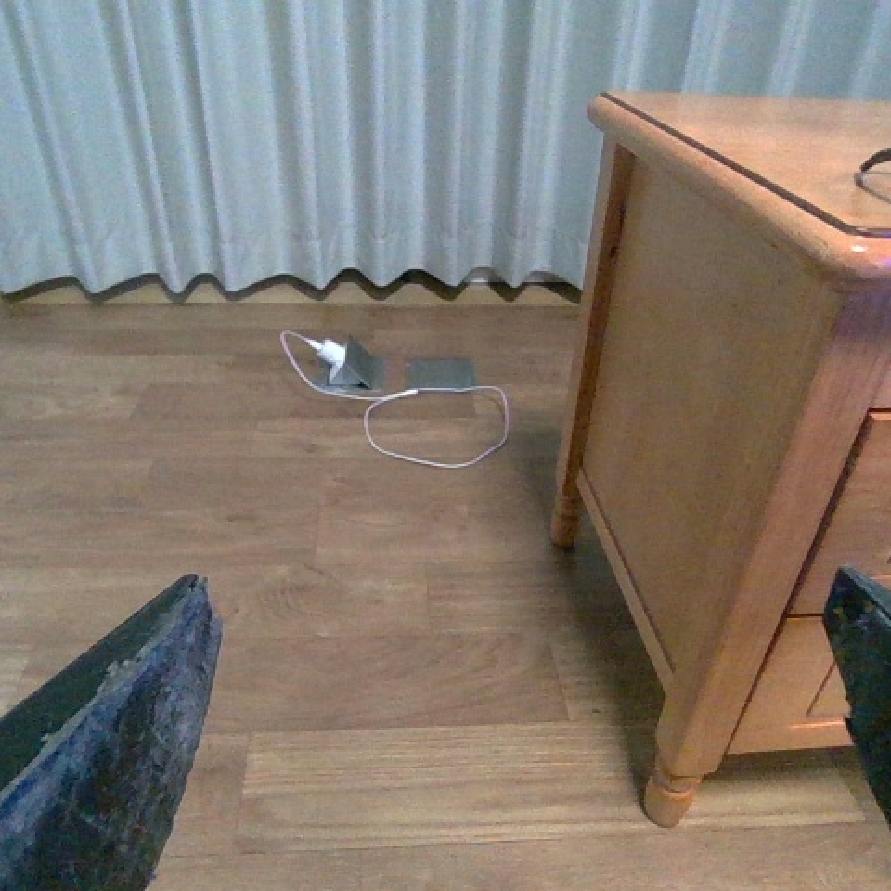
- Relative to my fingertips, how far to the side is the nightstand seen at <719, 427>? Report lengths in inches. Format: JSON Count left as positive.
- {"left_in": -6.8}
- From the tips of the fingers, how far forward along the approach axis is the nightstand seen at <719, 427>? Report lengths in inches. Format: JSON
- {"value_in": 13.7}
